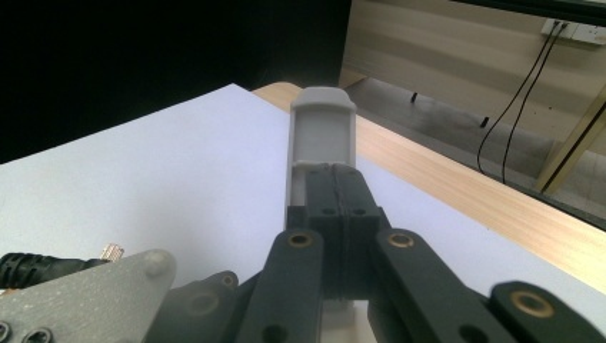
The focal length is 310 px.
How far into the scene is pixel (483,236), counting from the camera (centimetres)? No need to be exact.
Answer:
27 cm
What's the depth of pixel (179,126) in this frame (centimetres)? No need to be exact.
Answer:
40 cm
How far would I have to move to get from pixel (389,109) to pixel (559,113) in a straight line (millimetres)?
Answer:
811 mm
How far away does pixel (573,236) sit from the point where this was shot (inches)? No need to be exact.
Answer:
12 in
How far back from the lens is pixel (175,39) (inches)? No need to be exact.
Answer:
28 in
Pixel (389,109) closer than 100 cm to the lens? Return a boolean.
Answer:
false
